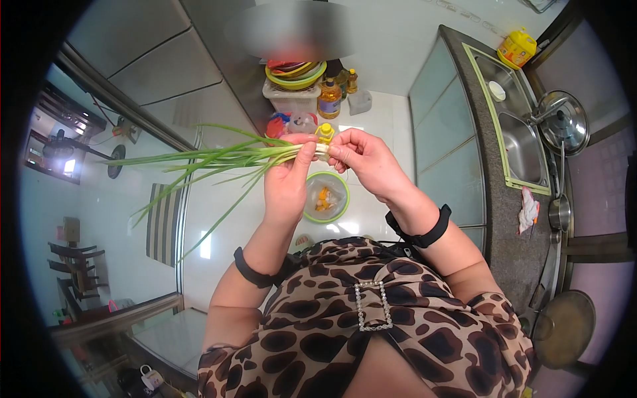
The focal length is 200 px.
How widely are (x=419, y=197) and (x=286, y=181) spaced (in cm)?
17.3

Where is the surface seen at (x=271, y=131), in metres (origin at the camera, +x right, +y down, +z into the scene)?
(-0.380, -0.448, 1.197)

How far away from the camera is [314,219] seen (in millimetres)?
1006

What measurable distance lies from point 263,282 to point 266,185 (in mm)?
152

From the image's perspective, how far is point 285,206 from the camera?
0.25 meters

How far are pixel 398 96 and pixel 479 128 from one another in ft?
3.03

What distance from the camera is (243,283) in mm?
271

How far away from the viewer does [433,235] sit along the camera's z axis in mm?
269

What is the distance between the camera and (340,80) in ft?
3.71

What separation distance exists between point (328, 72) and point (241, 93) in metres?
0.51

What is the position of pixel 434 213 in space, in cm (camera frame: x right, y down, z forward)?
(14.6, 1.6, 26.4)

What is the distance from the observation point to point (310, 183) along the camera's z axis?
3.441 feet

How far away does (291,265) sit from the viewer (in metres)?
0.33

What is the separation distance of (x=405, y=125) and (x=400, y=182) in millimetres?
1279

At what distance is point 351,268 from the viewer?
0.24m

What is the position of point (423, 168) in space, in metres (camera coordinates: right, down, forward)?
(0.536, -0.198, 1.099)

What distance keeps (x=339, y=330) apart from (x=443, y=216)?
0.698 feet

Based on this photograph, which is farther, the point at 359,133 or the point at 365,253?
the point at 365,253

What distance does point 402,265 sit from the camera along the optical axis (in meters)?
0.23
